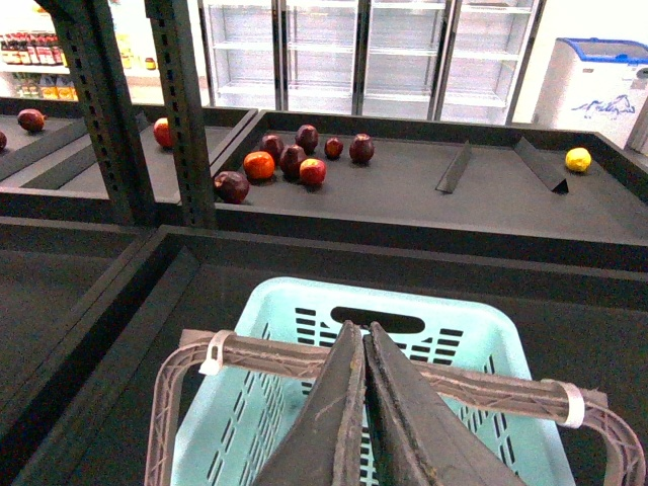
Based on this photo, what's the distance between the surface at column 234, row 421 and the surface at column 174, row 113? 506 mm
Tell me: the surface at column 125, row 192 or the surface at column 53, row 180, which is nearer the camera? the surface at column 125, row 192
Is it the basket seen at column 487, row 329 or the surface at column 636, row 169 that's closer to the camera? the basket seen at column 487, row 329
